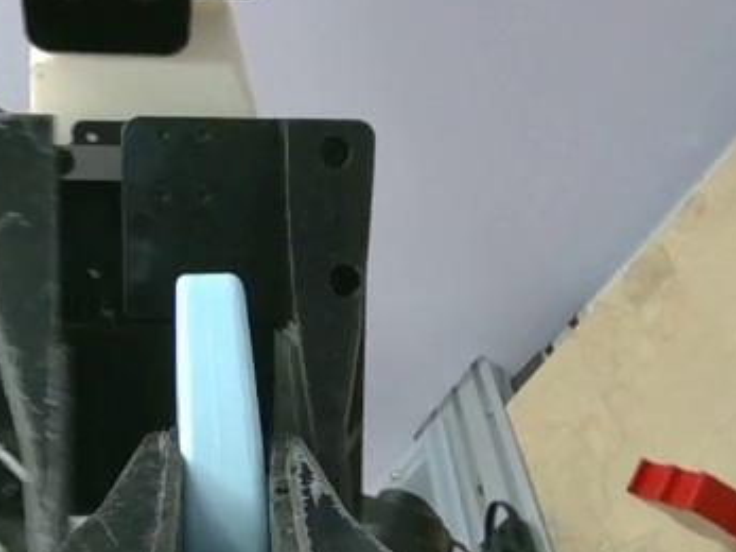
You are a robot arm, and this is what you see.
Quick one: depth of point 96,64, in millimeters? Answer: The camera sees point 96,64 at a depth of 231 mm.
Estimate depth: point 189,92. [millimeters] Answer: The estimated depth of point 189,92 from the camera is 235 mm.
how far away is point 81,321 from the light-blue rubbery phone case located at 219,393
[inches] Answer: Taking depth into account, the light-blue rubbery phone case located at 219,393 and point 81,321 are 3.2 in apart.
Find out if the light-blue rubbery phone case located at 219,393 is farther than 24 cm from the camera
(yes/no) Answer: No
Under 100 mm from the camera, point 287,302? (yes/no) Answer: No
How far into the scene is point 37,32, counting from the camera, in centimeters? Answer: The z-distance from the camera to point 37,32 is 22.2 cm.
